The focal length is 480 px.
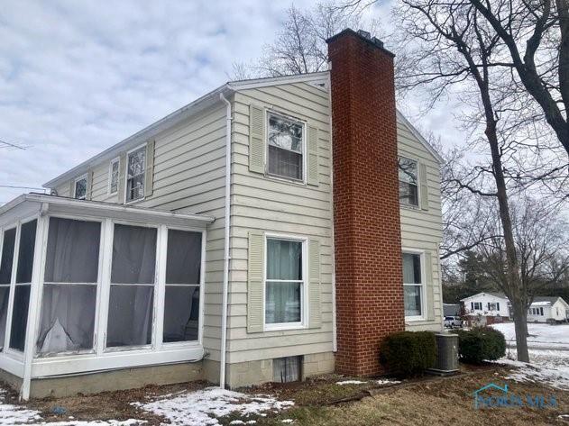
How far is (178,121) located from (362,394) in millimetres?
6318

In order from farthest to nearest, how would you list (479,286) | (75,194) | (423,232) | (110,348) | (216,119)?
(479,286) → (75,194) → (423,232) → (216,119) → (110,348)

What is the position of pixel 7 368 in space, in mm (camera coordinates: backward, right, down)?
(-7230, -4199, 2366)

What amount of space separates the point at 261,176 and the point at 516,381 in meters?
6.39

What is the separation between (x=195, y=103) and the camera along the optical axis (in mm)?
9125

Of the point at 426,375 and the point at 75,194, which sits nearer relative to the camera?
the point at 426,375

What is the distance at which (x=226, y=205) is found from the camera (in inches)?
324

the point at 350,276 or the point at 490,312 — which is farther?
the point at 490,312

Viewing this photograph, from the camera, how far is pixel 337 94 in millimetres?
10039

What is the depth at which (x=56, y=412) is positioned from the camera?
5.88 meters

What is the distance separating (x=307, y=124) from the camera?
31.7ft

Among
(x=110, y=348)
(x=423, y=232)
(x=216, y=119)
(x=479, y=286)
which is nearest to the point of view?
(x=110, y=348)

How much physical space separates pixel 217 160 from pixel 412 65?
740 centimetres

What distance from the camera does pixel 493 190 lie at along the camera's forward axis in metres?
22.7

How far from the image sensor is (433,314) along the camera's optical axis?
38.5ft

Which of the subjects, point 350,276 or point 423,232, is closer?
point 350,276

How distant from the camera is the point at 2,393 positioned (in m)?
6.87

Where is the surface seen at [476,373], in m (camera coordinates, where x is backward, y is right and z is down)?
(-9.52, 3.84, 3.21)

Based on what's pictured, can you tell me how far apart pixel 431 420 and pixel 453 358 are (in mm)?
3027

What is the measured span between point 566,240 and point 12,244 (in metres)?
27.4

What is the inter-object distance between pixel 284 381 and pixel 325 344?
1.10 meters

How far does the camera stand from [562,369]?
12.1 meters

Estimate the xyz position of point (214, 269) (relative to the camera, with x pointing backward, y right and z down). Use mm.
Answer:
(-8367, -1235, 997)
